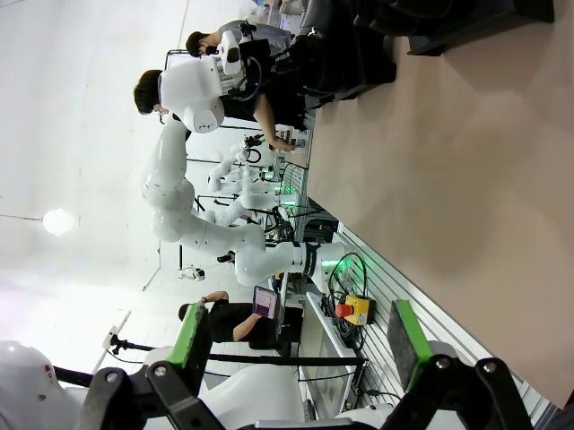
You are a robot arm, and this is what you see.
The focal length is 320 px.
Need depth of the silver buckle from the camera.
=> Not found.
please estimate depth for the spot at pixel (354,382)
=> Around 2.8 ft.
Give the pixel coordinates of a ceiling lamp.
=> (56,221)
